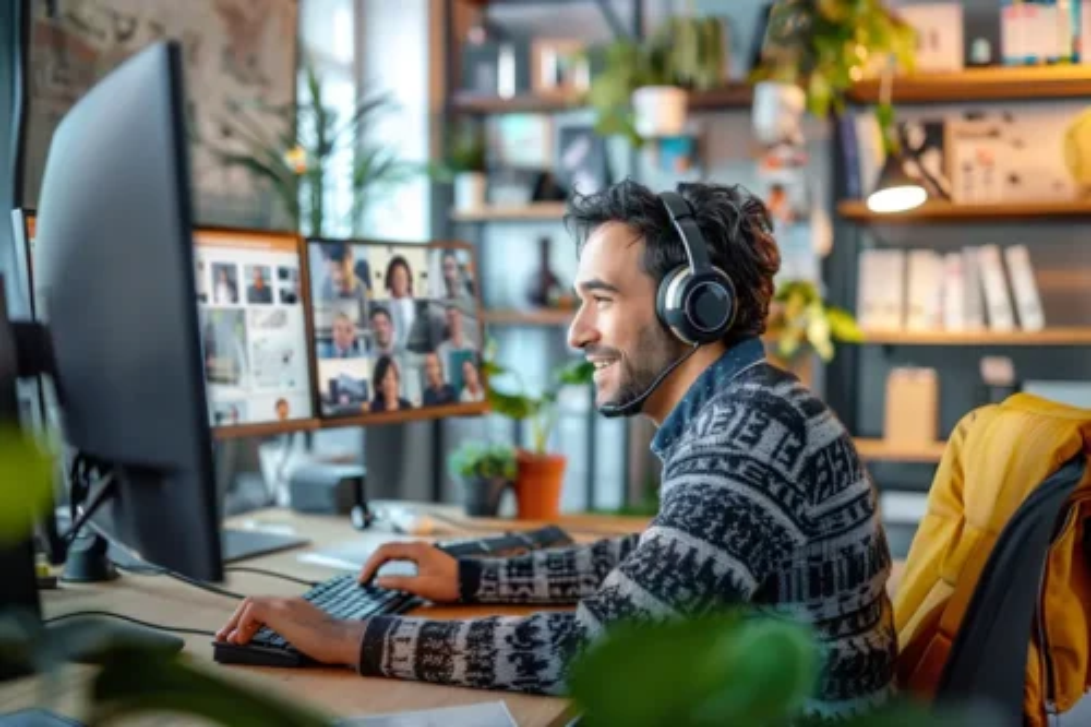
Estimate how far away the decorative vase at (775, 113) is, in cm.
355.9
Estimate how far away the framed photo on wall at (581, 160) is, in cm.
419.9
